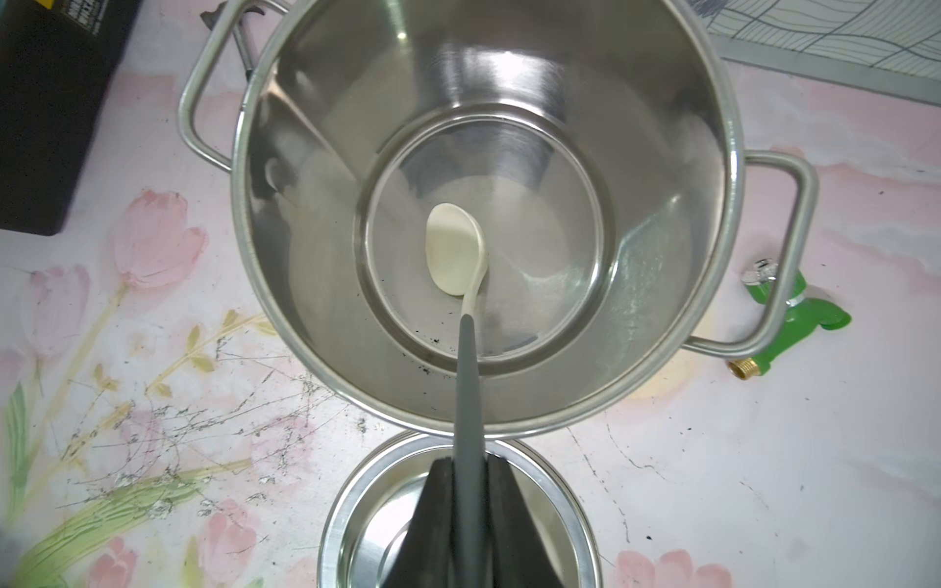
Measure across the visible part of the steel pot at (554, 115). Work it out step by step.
Physical span ≈ 28.2 cm
Edge pixels: (234, 219), (810, 219)
Span in the image = 810 − 234 = 576 px
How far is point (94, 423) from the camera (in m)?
0.35
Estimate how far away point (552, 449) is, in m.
0.32
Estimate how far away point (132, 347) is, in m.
0.36
